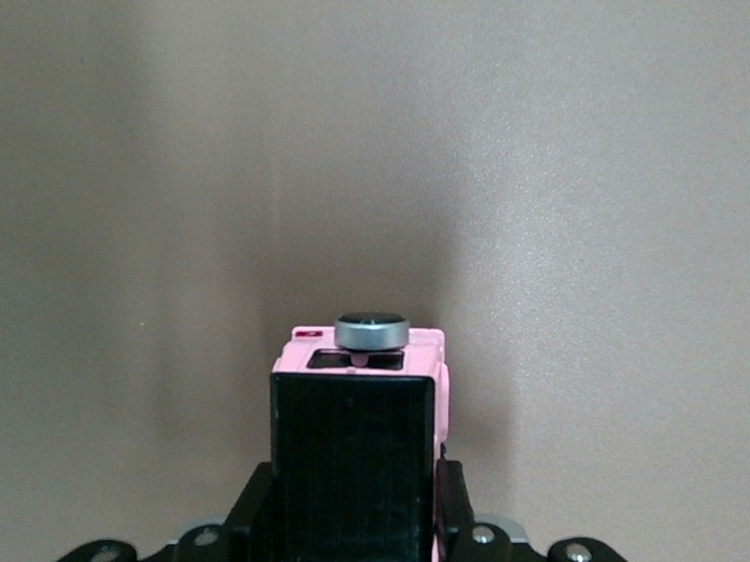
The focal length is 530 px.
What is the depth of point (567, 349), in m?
0.179
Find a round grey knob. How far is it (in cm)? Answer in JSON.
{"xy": [361, 331], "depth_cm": 13.9}
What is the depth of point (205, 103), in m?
0.177
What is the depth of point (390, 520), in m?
0.133
